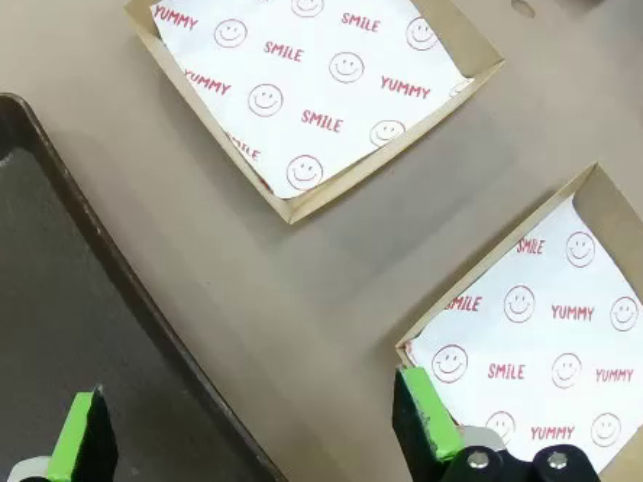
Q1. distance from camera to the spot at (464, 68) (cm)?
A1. Depth: 25.6 cm.

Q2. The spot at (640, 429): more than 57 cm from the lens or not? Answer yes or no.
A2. No.

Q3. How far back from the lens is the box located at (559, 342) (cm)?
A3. Looks like 25.0 cm.

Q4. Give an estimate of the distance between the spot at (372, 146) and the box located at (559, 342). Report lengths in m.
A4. Roughly 0.139 m in a straight line.

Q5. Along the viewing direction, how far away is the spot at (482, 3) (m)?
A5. 0.273 m from the camera.

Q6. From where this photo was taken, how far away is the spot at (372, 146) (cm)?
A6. Roughly 25.6 cm.

